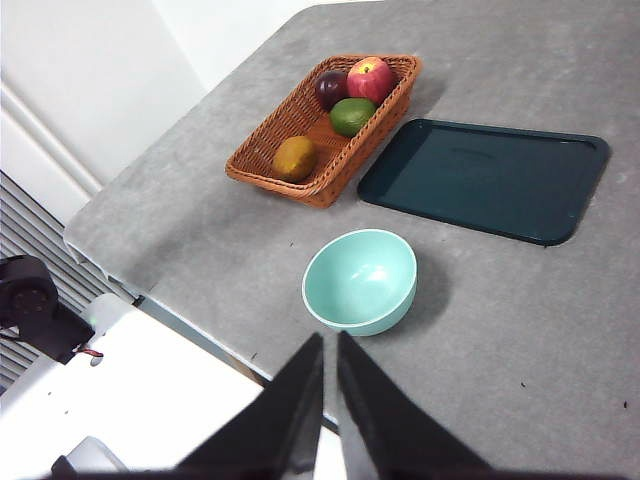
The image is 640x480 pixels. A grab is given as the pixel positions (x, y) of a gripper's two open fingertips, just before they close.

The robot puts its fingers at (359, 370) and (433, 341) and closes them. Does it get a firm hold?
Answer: No

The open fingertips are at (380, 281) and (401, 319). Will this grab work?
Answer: No

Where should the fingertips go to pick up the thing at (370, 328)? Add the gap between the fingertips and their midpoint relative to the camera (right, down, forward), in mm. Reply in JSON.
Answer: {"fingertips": [[376, 309], [400, 351]], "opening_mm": 53, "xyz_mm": [58, 89, 440]}

